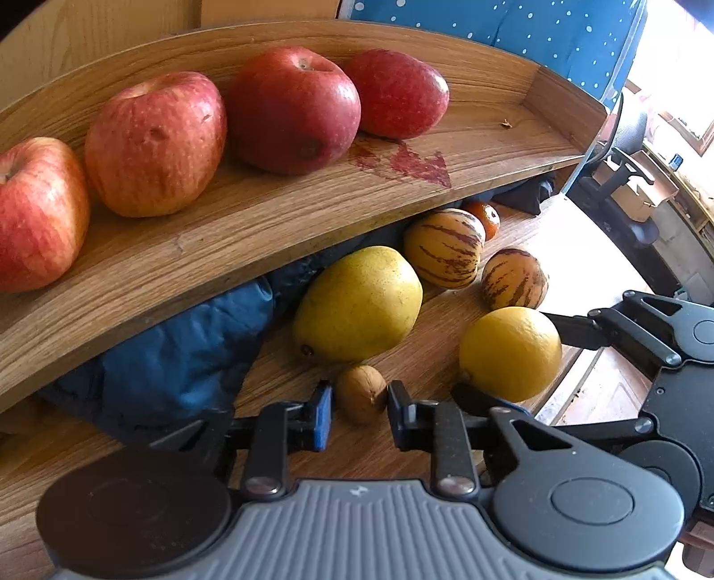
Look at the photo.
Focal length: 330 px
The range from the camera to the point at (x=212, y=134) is 4.2 inches.
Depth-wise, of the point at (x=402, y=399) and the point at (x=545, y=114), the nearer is the point at (x=402, y=399).
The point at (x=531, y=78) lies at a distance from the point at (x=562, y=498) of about 16.9 inches.
